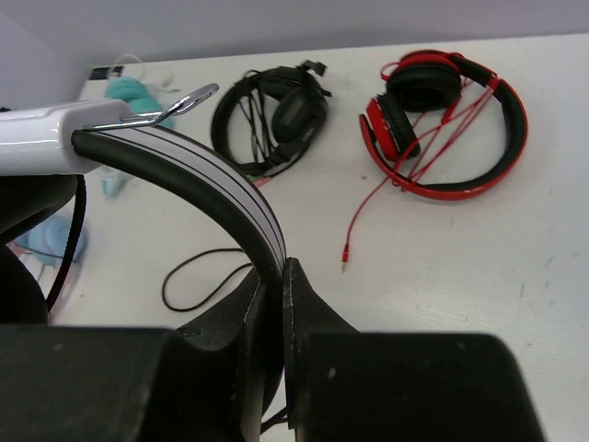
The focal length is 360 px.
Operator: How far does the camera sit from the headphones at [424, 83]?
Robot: 16.4 inches
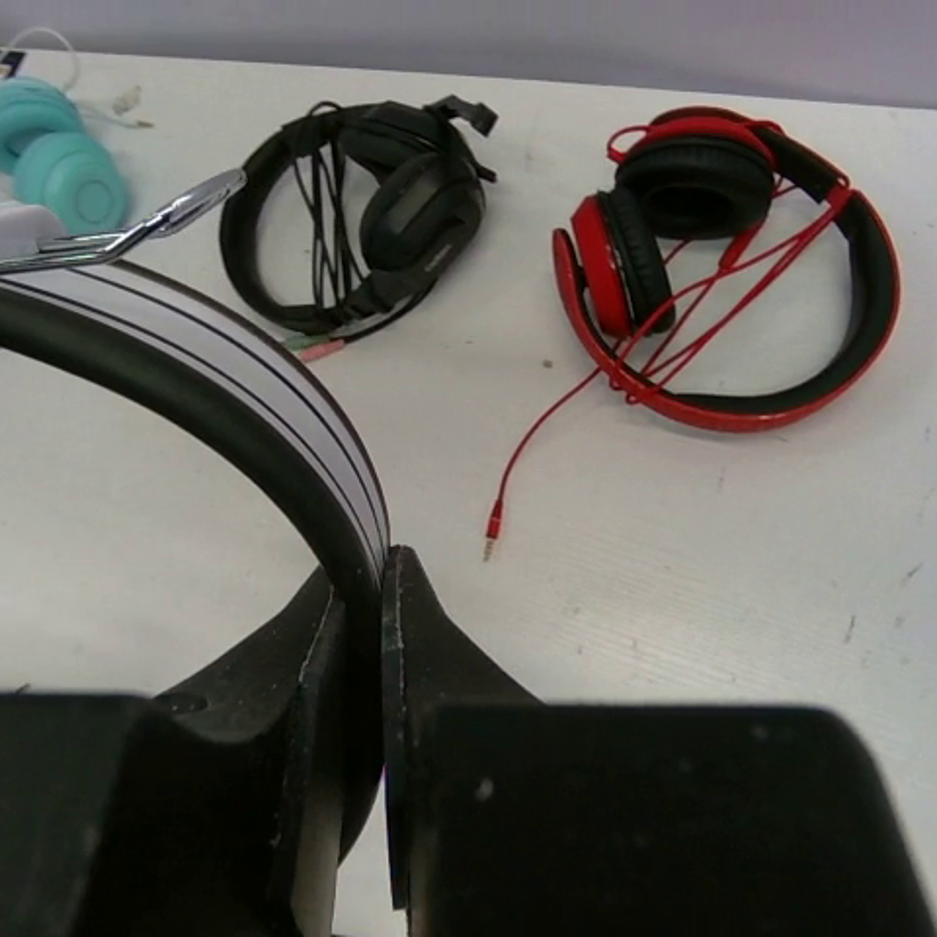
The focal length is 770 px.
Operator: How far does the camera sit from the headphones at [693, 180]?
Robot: 16.5 inches
